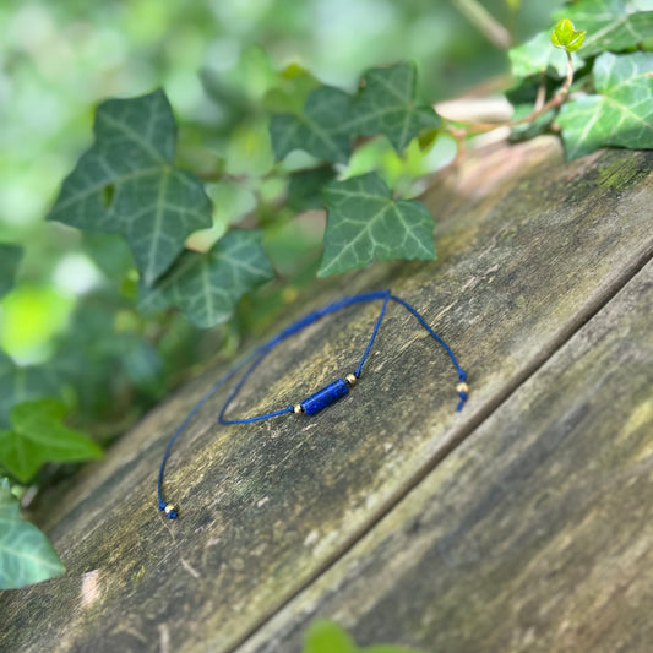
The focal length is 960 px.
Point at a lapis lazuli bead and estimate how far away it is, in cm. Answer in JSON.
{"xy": [325, 397], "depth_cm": 24.9}
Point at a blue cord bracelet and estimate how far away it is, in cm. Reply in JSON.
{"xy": [317, 396], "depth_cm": 25.0}
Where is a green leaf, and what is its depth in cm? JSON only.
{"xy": [136, 185], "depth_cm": 29.9}
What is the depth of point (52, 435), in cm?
28.8
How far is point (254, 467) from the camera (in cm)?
24.4
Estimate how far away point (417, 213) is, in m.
0.27
